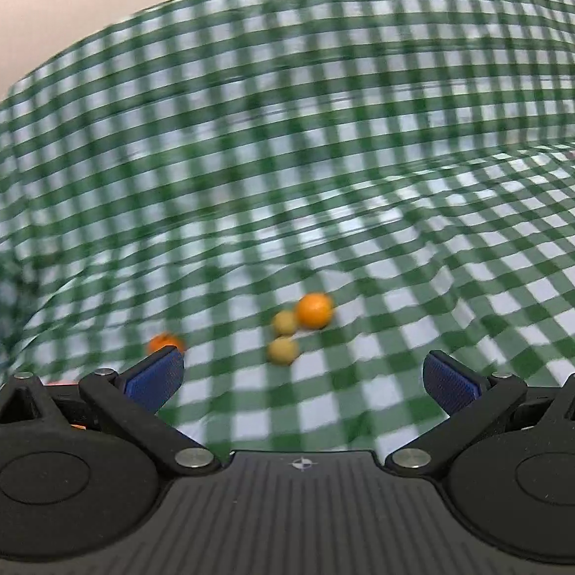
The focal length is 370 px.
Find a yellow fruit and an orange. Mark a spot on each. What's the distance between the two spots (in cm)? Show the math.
Yellow fruit: pixel (282, 351), depth ≈ 35.2 cm
Orange: pixel (314, 309), depth ≈ 37.9 cm
Difference in the image plane ≈ 5.0 cm
Depth difference = 37.9 − 35.2 = 2.7 cm
Straight-line distance = √(difference in the image plane² + depth difference²) = √(5.0² + 2.7²) = 5.7 cm
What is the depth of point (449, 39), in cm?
57.5
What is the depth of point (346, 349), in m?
0.36
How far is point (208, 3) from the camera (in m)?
0.52
